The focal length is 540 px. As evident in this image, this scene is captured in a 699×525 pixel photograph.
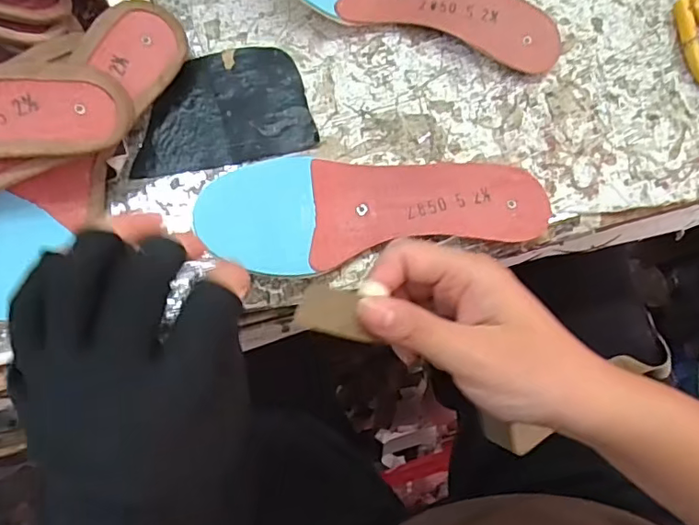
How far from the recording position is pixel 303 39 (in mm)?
360

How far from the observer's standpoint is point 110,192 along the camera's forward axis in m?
0.332

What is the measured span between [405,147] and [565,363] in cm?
16.3

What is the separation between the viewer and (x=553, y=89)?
1.168 feet

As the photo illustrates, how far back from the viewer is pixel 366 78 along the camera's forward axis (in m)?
0.356

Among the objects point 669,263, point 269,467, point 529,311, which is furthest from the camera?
point 669,263

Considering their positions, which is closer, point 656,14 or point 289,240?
point 289,240

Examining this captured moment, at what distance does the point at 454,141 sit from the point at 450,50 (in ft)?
0.217

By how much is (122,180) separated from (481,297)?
0.227 metres

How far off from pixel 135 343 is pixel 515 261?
302 mm

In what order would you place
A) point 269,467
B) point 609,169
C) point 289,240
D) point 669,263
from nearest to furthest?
point 289,240 → point 609,169 → point 269,467 → point 669,263

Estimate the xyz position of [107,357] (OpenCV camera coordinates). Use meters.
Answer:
(-0.084, 0.033, 0.189)

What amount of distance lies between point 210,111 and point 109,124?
0.207 ft

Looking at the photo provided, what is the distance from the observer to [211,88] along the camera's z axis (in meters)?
0.350

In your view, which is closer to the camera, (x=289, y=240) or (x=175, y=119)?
(x=289, y=240)

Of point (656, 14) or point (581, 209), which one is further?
point (656, 14)

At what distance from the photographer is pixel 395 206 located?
327 millimetres

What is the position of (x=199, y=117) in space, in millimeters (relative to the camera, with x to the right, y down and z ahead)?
(-95, -92, 345)

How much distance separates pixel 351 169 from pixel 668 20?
245 mm

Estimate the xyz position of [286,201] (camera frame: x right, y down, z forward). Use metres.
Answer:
(-0.036, -0.035, 0.315)

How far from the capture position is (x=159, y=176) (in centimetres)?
33.7

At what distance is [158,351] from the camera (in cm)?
19.3

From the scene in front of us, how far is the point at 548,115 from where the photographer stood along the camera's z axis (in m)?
0.352
